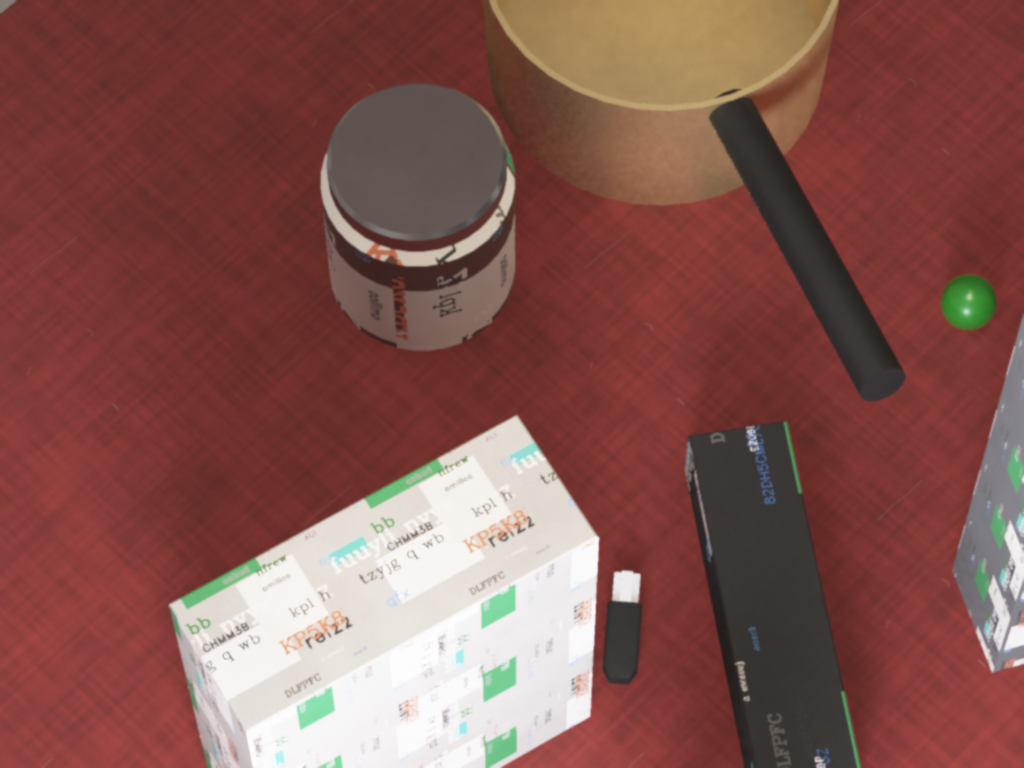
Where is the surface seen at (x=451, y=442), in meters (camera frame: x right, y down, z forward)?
(-0.028, 0.027, 1.677)

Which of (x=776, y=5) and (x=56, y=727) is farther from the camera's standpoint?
(x=776, y=5)

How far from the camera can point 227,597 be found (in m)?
1.42

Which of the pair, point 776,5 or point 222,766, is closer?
point 222,766

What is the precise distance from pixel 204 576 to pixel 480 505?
24.8cm

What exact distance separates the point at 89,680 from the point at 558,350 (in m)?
0.27

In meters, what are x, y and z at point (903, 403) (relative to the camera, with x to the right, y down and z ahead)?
(0.183, 0.009, 1.685)

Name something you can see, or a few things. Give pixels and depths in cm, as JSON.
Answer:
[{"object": "ball", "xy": [968, 301], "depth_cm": 168.0}, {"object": "plug", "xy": [623, 630], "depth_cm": 162.3}]

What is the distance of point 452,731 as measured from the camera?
1.53 meters

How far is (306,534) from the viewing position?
1.43m

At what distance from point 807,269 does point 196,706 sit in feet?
1.08

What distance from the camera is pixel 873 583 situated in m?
1.65

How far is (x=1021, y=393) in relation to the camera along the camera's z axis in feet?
4.75

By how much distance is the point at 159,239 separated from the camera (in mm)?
1723

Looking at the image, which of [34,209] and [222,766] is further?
[34,209]

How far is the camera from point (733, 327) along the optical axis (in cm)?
170.2

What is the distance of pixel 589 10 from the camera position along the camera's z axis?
1.77 metres

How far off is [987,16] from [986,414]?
21.7 centimetres
